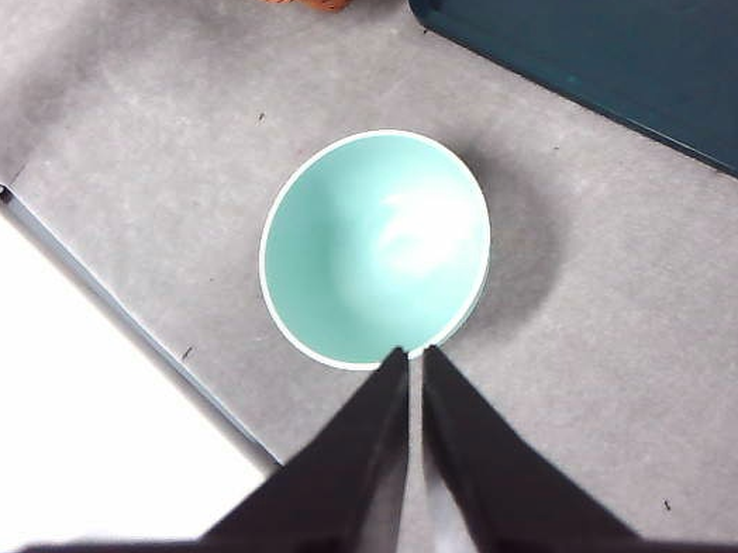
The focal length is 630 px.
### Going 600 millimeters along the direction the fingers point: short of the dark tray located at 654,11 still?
No

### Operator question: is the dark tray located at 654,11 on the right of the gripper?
Yes

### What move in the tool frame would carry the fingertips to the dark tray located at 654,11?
Right: 132 millimeters, up: 49 millimeters, forward: 263 millimeters

